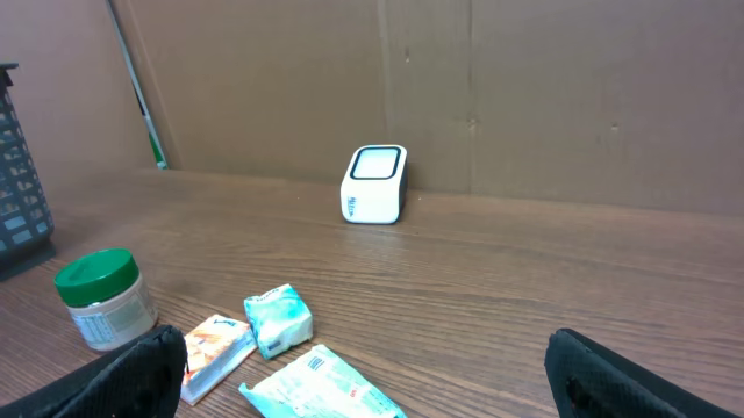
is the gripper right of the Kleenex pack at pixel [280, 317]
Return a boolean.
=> True
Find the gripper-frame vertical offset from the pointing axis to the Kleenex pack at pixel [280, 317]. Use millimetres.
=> Down: 167 mm
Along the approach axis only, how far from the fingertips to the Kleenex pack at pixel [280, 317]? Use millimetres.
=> Around 203 mm
